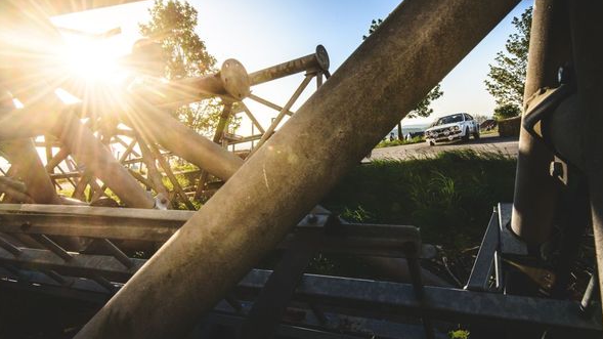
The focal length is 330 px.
How far from the camera would you say the diagonal rusty tube located at (99, 160) is? A rough figure will do.
8 ft.

I want to know how far the diagonal rusty tube located at (99, 160) is from the surface at (417, 12). A rough figure will do.
9 ft.

Work out whether the surface at (312, 124) or the surface at (42, 309) is the more distant one.
The surface at (42, 309).

The surface at (417, 12) — depth? A rough figure will do.
4 ft.

What is the distance between the surface at (312, 124) and the surface at (25, 319), measured point to point? A rough figure will do.
13 ft.

What's the depth to the surface at (25, 319)? A rough figure will do.
10 ft.

